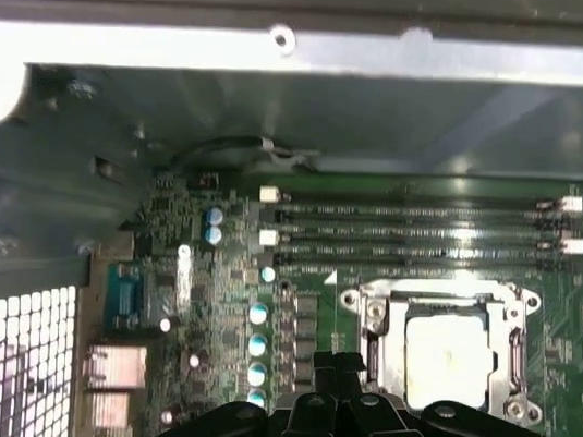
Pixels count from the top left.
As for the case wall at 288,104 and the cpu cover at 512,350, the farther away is the cpu cover.
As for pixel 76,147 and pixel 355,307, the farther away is pixel 355,307.
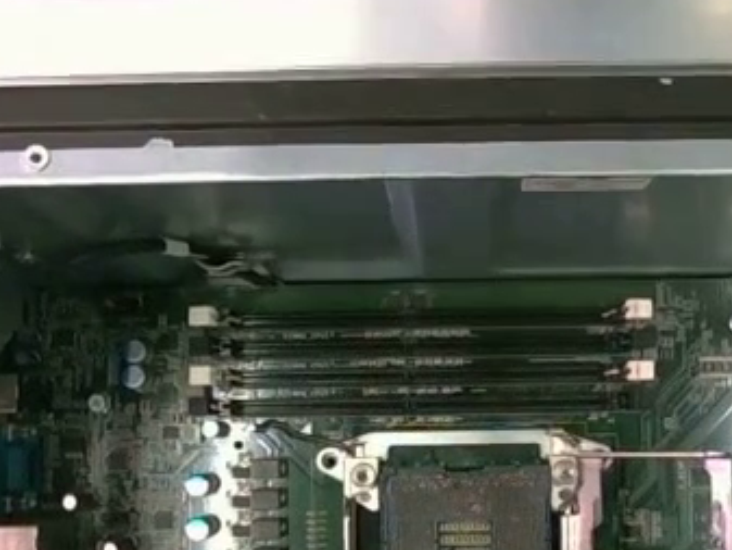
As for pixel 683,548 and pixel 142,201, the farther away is pixel 683,548.
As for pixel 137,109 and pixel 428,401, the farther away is pixel 428,401.
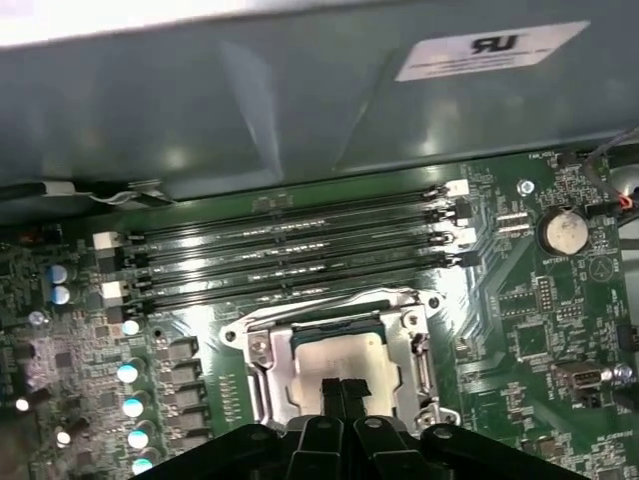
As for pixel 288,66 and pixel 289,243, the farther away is pixel 289,243.
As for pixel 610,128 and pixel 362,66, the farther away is pixel 610,128.
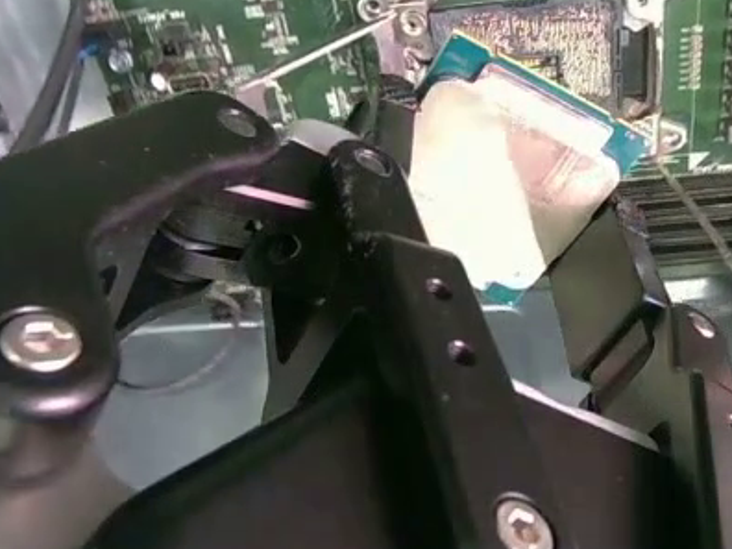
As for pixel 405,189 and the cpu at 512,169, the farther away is the cpu at 512,169.
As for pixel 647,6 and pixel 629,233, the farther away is pixel 647,6.
